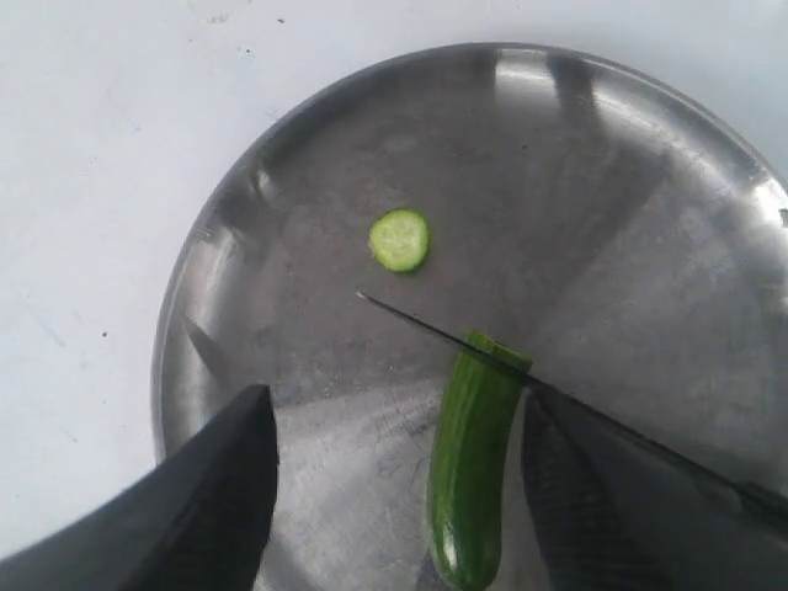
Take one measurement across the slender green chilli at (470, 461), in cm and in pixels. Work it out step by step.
Actual size ≈ 2.5 cm
Edge pixels: (431, 455), (504, 466)
Size in the image = √((504 − 431)² + (466 − 455)²) = 74 px
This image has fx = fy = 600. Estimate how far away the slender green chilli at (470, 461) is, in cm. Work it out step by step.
Distance from the camera = focal length × actual size ÷ size in the image = 600 × 2.5 ÷ 74 = 20.3 cm
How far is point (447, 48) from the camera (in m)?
0.251
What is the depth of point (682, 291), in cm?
23.7
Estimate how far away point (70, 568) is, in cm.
6.2
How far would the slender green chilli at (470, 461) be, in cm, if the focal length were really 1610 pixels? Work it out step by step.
Distance from the camera = focal length × actual size ÷ size in the image = 1610 × 2.5 ÷ 74 = 54.4 cm
